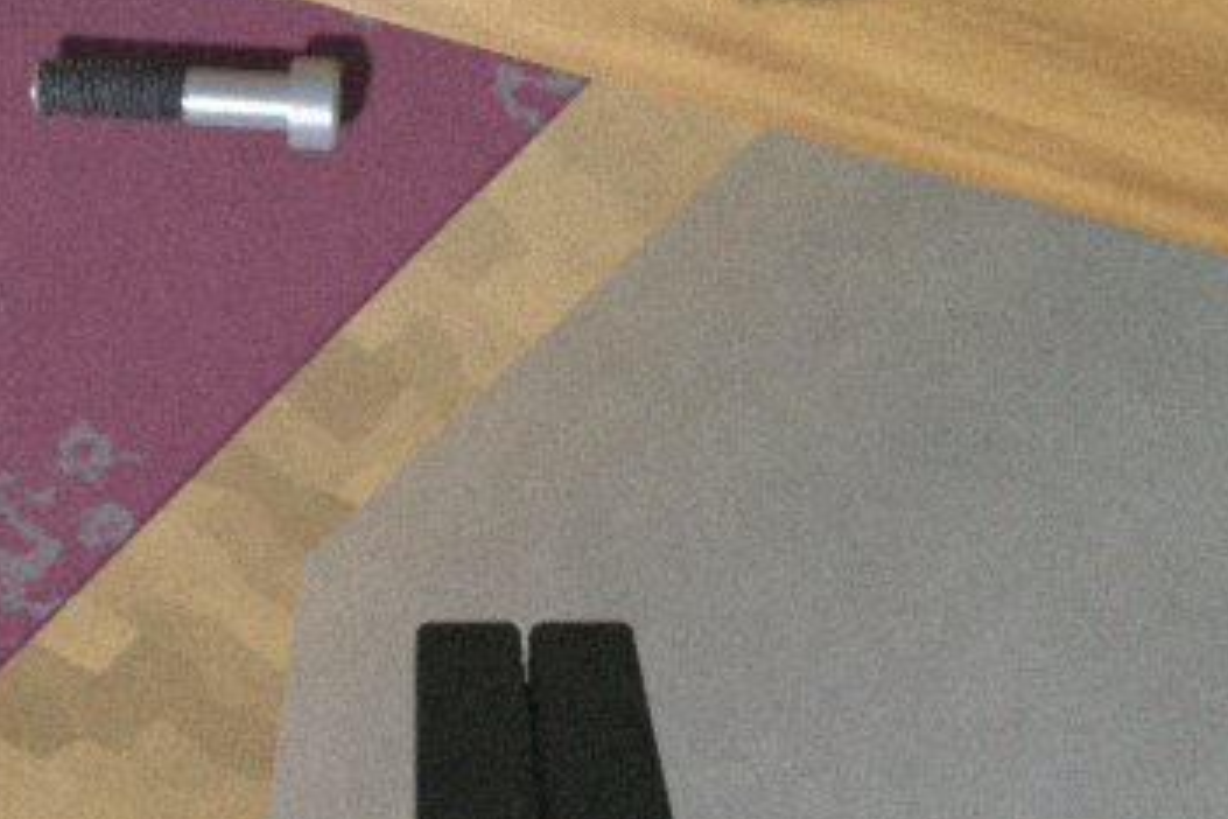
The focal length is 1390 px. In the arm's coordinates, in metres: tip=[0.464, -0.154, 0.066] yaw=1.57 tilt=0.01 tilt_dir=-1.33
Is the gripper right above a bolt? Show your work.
Bolt: at (201, 96)
Where the gripper would land: (479, 145)
Gap right in the picture ≈ -0.046 m
Gap up in the picture ≈ 0.013 m
Picture right, in the arm's axes = (cos(yaw), sin(yaw)) = (cos(1.57), sin(1.57)) = (0.001, 1.000)
Picture up, in the arm's axes = (-sin(yaw), cos(yaw)) = (-1.000, 0.001)
Move = gap right × picture right + gap up × picture up = -0.046 × (0.001, 1.000) + 0.013 × (-1.000, 0.001) = (-0.013, -0.046) m
New position = tip + move = (0.464, -0.154) + (-0.013, -0.046) = (0.451, -0.200) m
Distance to move = √((-0.013)² + (-0.046)²) = 0.048 m
Lined up (within 0.02 m)? 0.048 ≥ 0.02, so no
